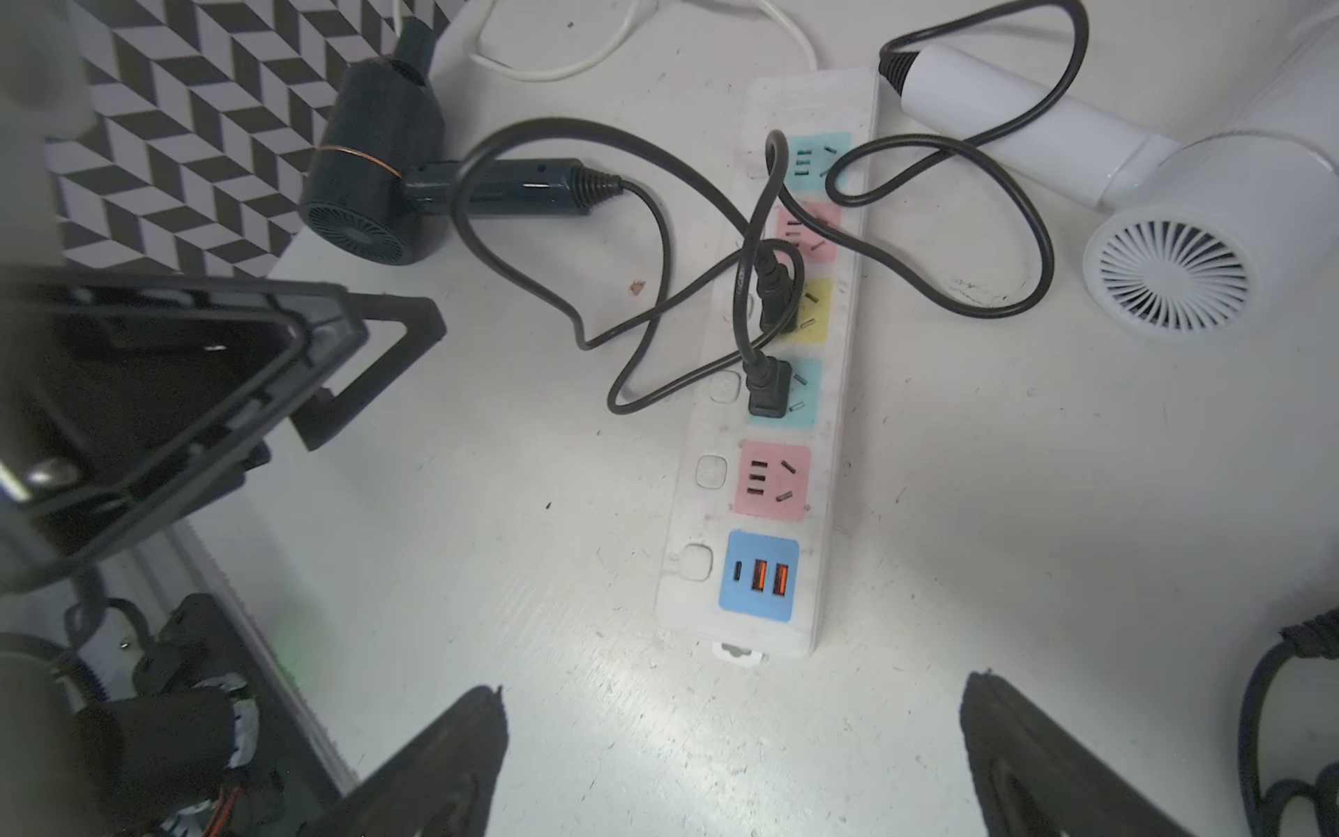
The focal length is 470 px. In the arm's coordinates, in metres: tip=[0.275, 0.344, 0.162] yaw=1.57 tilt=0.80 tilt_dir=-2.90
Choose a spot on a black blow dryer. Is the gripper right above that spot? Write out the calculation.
Black blow dryer: at (379, 181)
Going straight down, the gripper lands at: (767, 643)
Error right in the image ≈ -0.249 m
Error up in the image ≈ 0.264 m
Image right, in the arm's axes = (cos(yaw), sin(yaw)) = (cos(1.57), sin(1.57)) = (0.001, 1.000)
Image up, in the arm's axes = (-sin(yaw), cos(yaw)) = (-1.000, 0.001)
Move = error right · image right + error up · image up = -0.249 · (0.001, 1.000) + 0.264 · (-1.000, 0.001) = (-0.264, -0.249) m
Goal = tip + move = (0.275, 0.344) + (-0.264, -0.249) = (0.011, 0.095) m
Length of the move = √((-0.264)² + (-0.249)²) = 0.363 m
Lined up (within 0.02 m)? 0.363 ≥ 0.02, so no
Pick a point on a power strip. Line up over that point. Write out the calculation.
Power strip: at (750, 518)
Going straight down, the gripper lands at: (767, 643)
Error right in the image ≈ -0.005 m
Error up in the image ≈ 0.051 m
Image right, in the arm's axes = (cos(yaw), sin(yaw)) = (cos(1.57), sin(1.57)) = (0.001, 1.000)
Image up, in the arm's axes = (-sin(yaw), cos(yaw)) = (-1.000, 0.001)
Move = error right · image right + error up · image up = -0.005 · (0.001, 1.000) + 0.051 · (-1.000, 0.001) = (-0.051, -0.005) m
Goal = tip + move = (0.275, 0.344) + (-0.051, -0.005) = (0.224, 0.339) m
Length of the move = √((-0.051)² + (-0.005)²) = 0.051 m
Already lined up (within 0.02 m)? 0.051 ≥ 0.02, so no
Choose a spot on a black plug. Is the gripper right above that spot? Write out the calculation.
Black plug: at (769, 376)
Going straight down, the gripper lands at: (767, 643)
Error right in the image ≈ 0.007 m
Error up in the image ≈ 0.110 m
Image right, in the arm's axes = (cos(yaw), sin(yaw)) = (cos(1.57), sin(1.57)) = (0.001, 1.000)
Image up, in the arm's axes = (-sin(yaw), cos(yaw)) = (-1.000, 0.001)
Move = error right · image right + error up · image up = 0.007 · (0.001, 1.000) + 0.110 · (-1.000, 0.001) = (-0.110, 0.007) m
Goal = tip + move = (0.275, 0.344) + (-0.110, 0.007) = (0.165, 0.351) m
Length of the move = √((-0.110)² + 0.007²) = 0.110 m
Lined up (within 0.02 m)? 0.110 ≥ 0.02, so no
